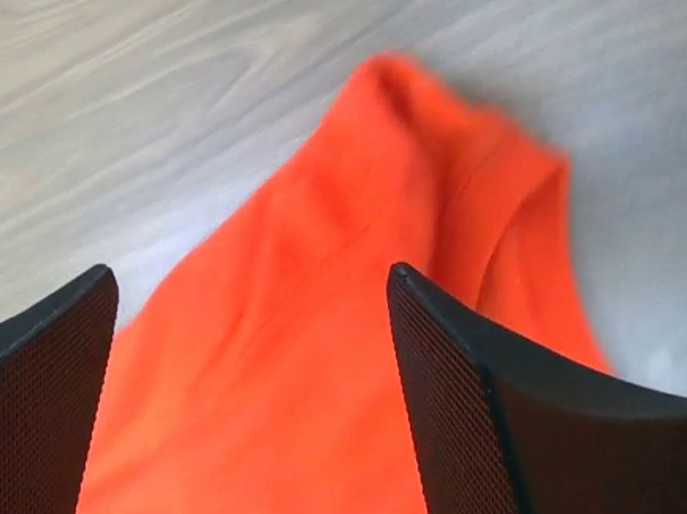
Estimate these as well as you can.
<question>What's the distance from the claw tips to the orange t-shirt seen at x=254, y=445? A rough figure will do.</question>
<answer>around 0.14 meters</answer>
